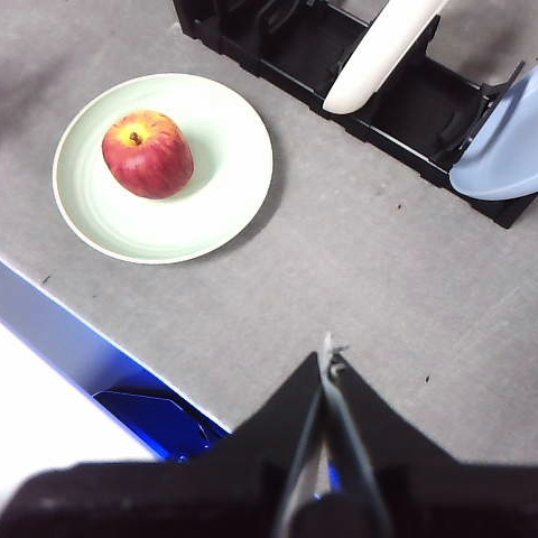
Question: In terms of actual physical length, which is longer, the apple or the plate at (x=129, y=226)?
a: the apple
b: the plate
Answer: b

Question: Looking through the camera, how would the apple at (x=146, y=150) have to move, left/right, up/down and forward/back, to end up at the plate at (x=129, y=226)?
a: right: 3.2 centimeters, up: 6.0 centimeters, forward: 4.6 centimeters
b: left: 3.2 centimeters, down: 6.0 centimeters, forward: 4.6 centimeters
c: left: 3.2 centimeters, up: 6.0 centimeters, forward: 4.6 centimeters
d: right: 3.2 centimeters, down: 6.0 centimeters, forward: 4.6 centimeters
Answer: b

